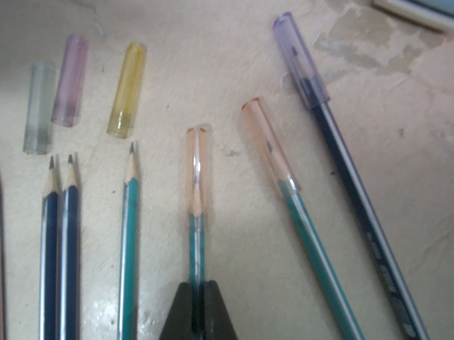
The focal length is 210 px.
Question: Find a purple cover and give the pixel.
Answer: (301, 59)

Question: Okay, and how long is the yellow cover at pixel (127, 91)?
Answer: 5.2 cm

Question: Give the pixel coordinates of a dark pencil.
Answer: (358, 196)

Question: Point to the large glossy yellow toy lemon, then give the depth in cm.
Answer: I can't see the large glossy yellow toy lemon here.

